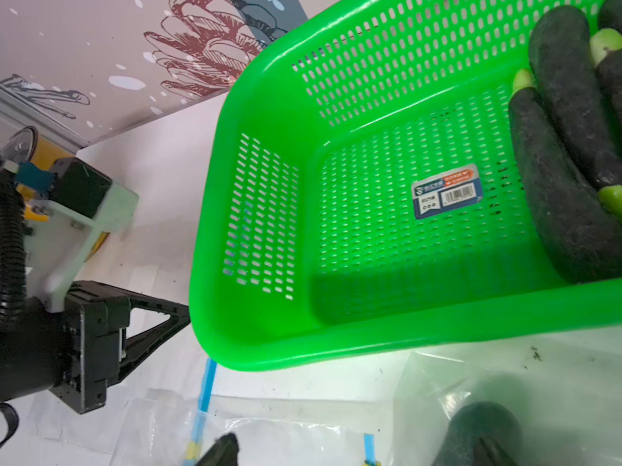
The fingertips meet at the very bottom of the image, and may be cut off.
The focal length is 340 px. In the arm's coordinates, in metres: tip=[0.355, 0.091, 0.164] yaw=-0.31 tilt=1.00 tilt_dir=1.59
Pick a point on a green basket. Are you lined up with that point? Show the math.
Green basket: at (369, 104)
Spot straight below the gripper: (449, 446)
Gap right in the image: about -0.044 m
Gap up in the image: about 0.274 m
Image right, in the arm's axes = (cos(yaw), sin(yaw)) = (cos(-0.31), sin(-0.31)) = (0.952, -0.305)
Image up, in the arm's axes = (-sin(yaw), cos(yaw)) = (0.305, 0.952)
Move = gap right * image right + gap up * image up = -0.044 * (0.952, -0.305) + 0.274 * (0.305, 0.952) = (0.042, 0.274) m
Goal = tip + move = (0.355, 0.091) + (0.042, 0.274) = (0.397, 0.365) m
Length of the move = sqrt(0.042^2 + 0.274^2) = 0.277 m
Lined up (within 0.02 m)? 0.277 >= 0.02, so no
